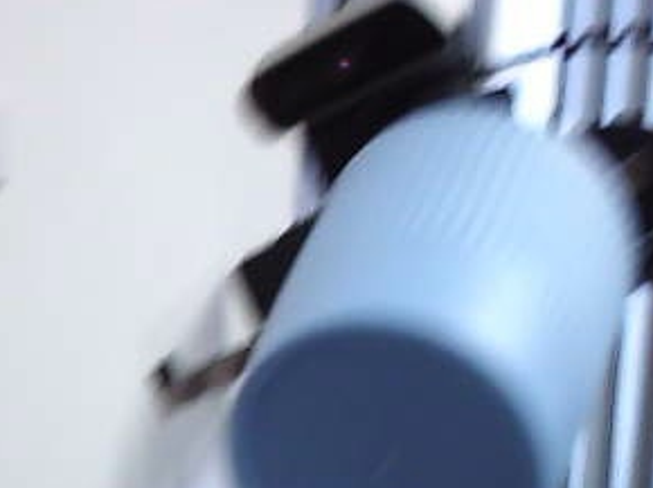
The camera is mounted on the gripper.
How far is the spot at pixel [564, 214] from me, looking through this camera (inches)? Approx. 8.9 inches
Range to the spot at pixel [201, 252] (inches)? Approx. 60.7 inches
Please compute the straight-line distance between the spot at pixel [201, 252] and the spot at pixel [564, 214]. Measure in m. Approx. 1.337 meters
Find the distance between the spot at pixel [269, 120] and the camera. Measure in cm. Approx. 32.5 centimeters
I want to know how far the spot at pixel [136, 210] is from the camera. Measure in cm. Approx. 139.0 centimeters
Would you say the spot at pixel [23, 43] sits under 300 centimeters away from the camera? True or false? True
